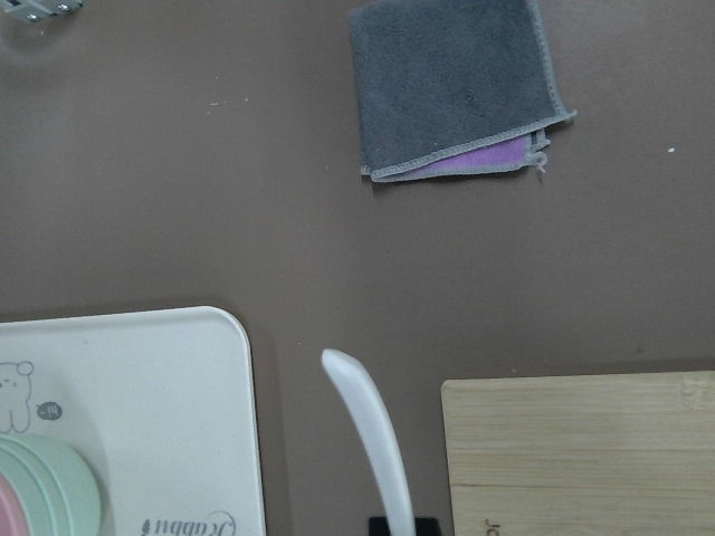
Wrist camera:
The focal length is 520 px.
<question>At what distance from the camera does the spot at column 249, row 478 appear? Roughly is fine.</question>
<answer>Depth: 37 centimetres.</answer>
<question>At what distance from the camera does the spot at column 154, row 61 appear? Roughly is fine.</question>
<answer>Depth: 40 centimetres.</answer>
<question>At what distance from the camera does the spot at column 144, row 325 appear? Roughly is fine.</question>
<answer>Depth: 40 centimetres.</answer>
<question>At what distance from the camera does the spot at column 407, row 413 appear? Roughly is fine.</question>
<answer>Depth: 34 centimetres.</answer>
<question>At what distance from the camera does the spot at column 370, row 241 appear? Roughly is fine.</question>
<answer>Depth: 35 centimetres.</answer>
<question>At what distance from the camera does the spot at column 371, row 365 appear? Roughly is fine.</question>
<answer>Depth: 35 centimetres.</answer>
